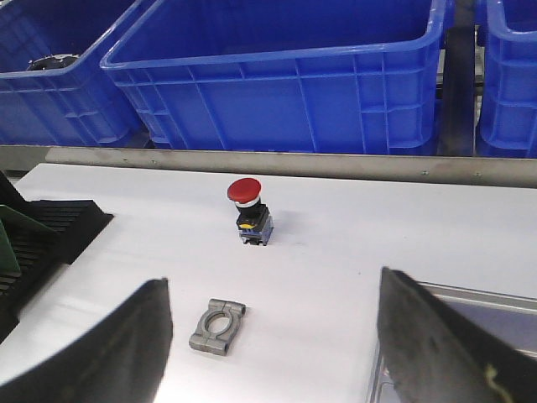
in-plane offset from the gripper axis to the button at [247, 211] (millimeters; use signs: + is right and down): (-25, 109)
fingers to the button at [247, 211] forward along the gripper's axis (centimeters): 32.2
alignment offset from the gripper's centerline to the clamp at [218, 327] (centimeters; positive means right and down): (-5.1, 19.5)
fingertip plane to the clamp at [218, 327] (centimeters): 23.6
